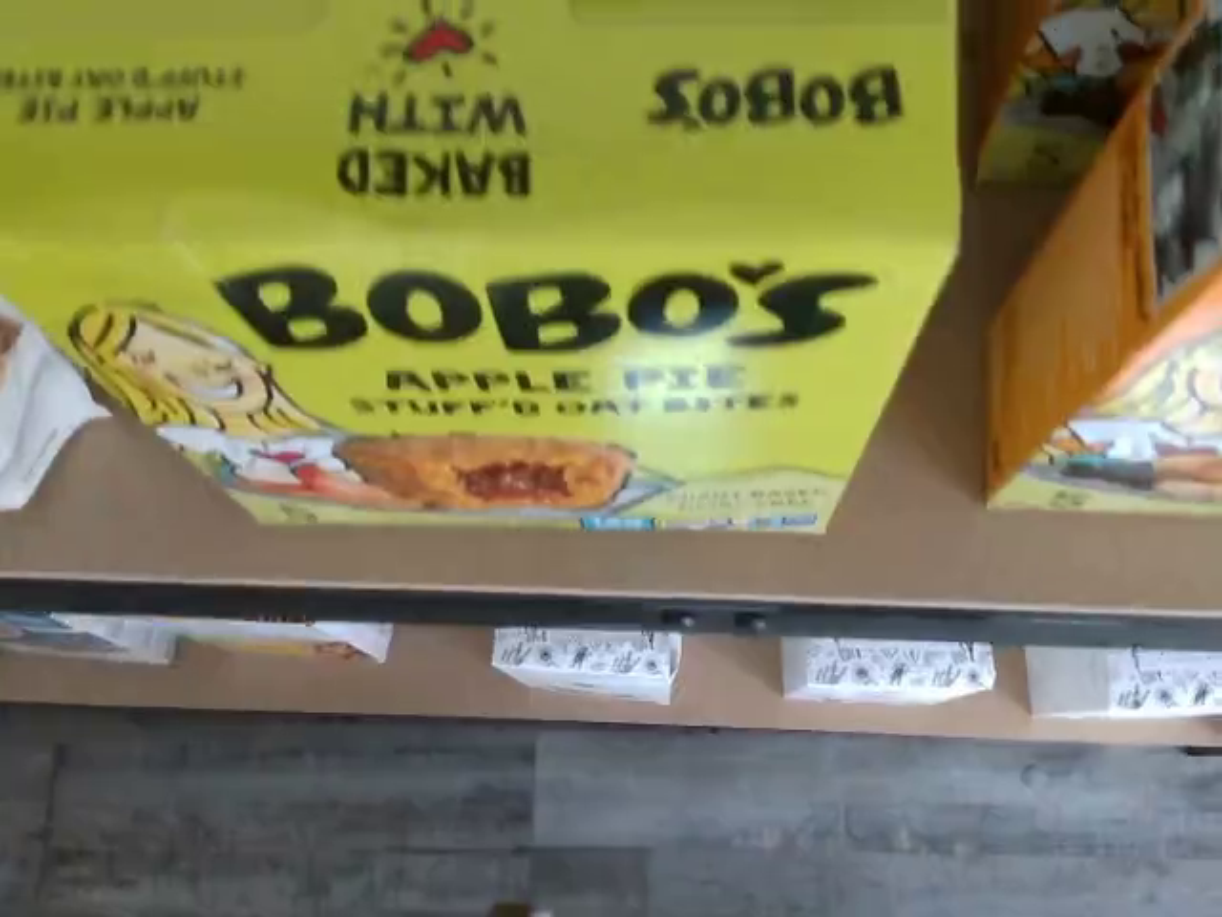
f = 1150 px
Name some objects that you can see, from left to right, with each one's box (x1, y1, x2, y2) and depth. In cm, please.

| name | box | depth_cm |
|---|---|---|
| yellow snack box | [0, 0, 959, 531] | 17.5 |
| white plastic package | [0, 298, 107, 510] | 30.5 |
| small white patterned box | [493, 629, 682, 705] | 76.7 |
| small white patterned box | [783, 638, 995, 703] | 76.2 |
| yellow snack box | [978, 0, 1199, 183] | 28.6 |
| yellow snack box | [989, 10, 1222, 514] | 22.4 |
| small white patterned box | [1025, 648, 1222, 718] | 74.5 |

